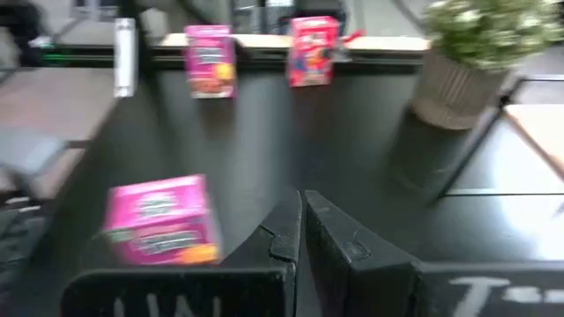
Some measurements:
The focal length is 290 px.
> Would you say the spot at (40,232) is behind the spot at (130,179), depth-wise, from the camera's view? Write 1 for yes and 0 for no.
0
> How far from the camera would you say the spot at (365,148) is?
roughly 45.9 cm
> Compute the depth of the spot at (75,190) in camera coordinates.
roughly 38.4 cm
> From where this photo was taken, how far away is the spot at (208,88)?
roughly 52.4 cm
